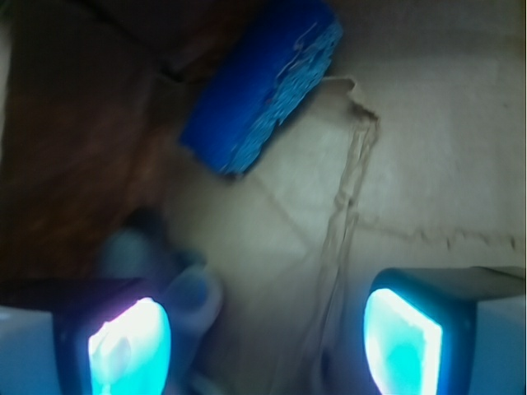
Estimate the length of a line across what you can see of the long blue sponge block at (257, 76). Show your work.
Actual span ~ 3.6 cm
Opposite edges: (230, 54), (294, 107)
Span in the image = sqrt((294 - 230)**2 + (107 - 54)**2) = 83 px
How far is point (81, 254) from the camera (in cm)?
13.2
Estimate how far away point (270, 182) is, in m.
0.13
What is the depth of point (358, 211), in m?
0.12
